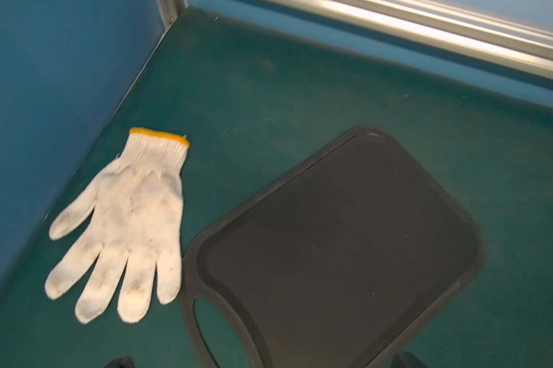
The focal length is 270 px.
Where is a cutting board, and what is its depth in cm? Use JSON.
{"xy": [337, 264], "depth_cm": 27.9}
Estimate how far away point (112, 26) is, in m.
0.353
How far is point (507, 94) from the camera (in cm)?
36.6
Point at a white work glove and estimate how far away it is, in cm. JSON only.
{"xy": [132, 215], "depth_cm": 28.8}
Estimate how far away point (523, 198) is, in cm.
31.1
